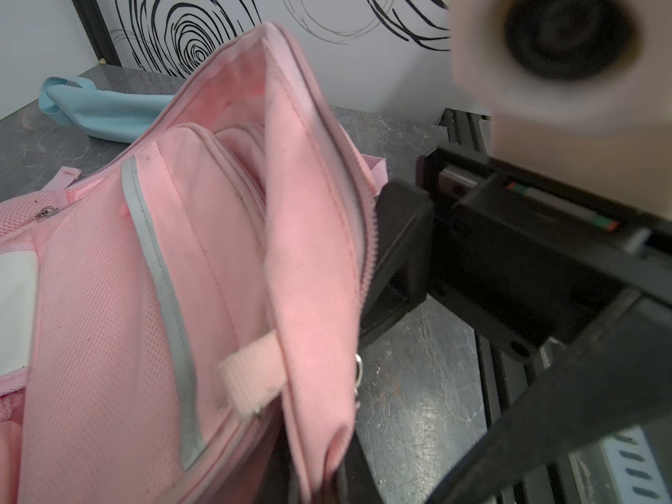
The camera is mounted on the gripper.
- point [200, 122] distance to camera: 177 millimetres
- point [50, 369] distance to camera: 136 millimetres
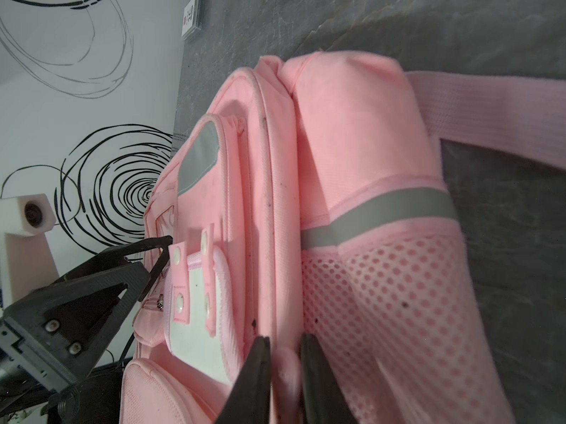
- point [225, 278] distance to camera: 106 millimetres
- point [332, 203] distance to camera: 89 millimetres
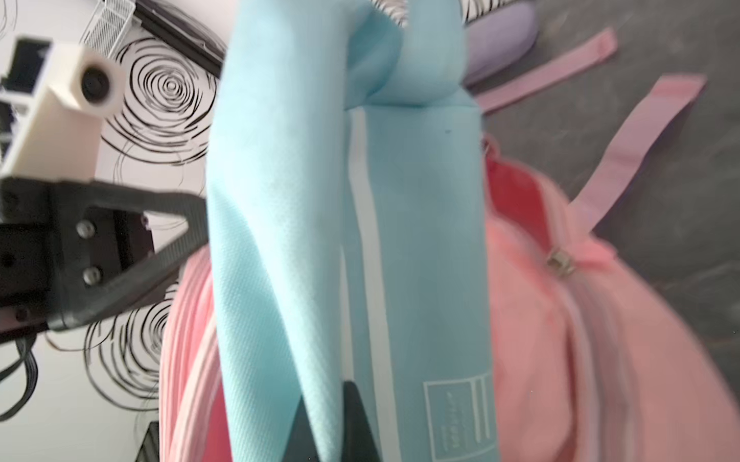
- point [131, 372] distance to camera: 674 millimetres
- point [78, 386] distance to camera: 616 millimetres
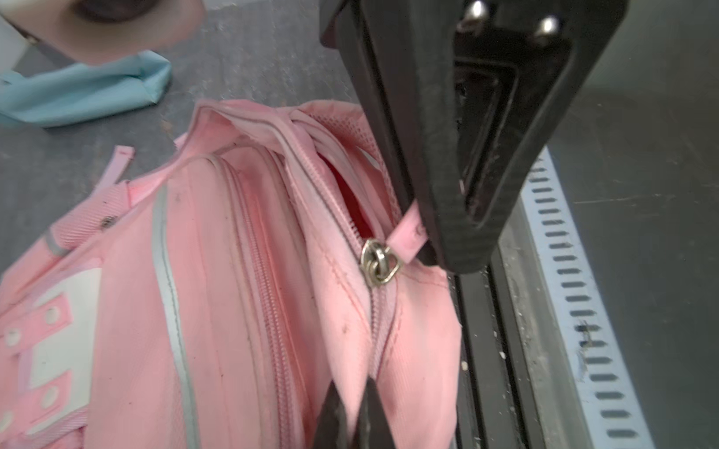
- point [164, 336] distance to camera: 152 millimetres
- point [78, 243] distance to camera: 231 millimetres
